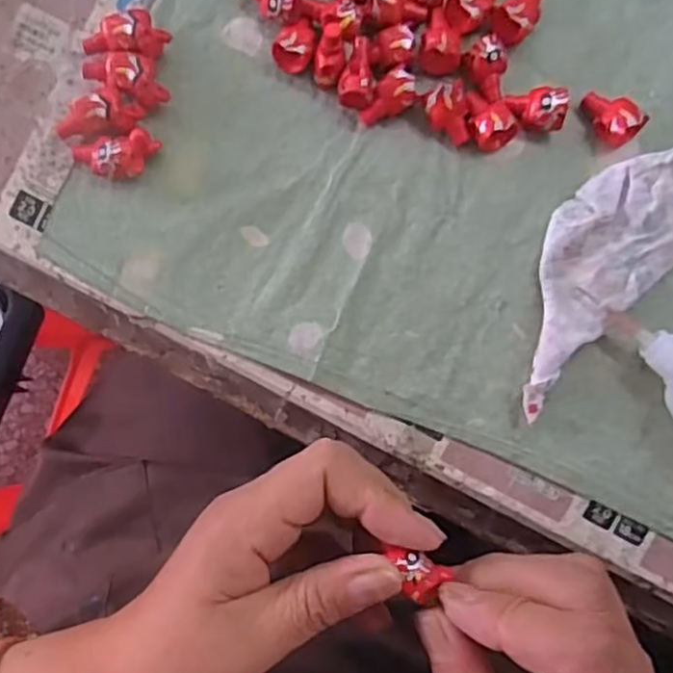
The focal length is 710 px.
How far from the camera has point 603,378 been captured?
0.326m

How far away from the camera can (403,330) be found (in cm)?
32.1

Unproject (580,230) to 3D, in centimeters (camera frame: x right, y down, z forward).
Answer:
(9.7, -4.1, 32.1)

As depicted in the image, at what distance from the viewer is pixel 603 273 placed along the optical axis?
0.322m

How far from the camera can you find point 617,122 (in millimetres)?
322

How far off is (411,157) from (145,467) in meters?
0.226

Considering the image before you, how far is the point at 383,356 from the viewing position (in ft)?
1.044

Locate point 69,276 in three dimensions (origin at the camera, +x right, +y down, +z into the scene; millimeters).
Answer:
(-121, -27, 310)

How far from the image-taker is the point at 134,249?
0.311m

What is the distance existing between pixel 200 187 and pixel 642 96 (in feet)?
0.622

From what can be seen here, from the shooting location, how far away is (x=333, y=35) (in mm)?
305

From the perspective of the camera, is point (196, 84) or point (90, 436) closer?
point (196, 84)

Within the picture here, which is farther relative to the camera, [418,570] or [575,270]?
[575,270]

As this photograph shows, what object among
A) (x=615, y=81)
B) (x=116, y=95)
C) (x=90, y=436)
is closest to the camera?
(x=116, y=95)

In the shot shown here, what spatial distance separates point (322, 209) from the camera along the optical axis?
1.050 ft

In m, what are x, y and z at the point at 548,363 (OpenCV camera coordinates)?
(0.085, 0.013, 0.313)

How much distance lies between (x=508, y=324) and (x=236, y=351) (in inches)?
4.65

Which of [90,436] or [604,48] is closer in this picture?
[604,48]

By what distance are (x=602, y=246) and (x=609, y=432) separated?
7.9cm

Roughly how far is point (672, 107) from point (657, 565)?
194mm

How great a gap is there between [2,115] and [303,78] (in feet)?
0.444

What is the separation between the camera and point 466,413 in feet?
1.046

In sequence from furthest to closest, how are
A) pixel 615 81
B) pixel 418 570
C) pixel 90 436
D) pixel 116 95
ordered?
pixel 90 436 → pixel 615 81 → pixel 116 95 → pixel 418 570
